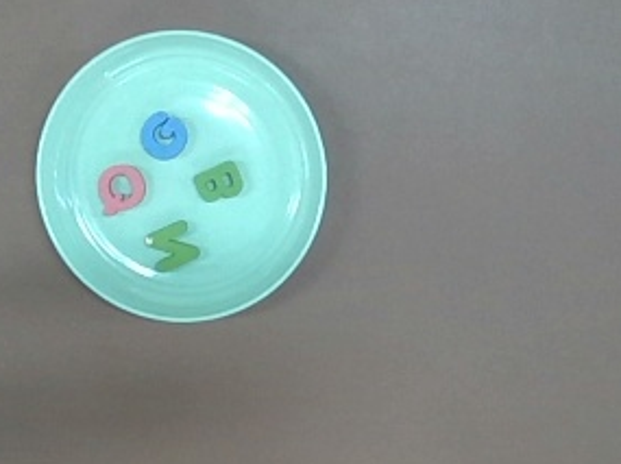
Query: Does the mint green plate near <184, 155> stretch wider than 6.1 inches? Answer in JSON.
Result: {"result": true}
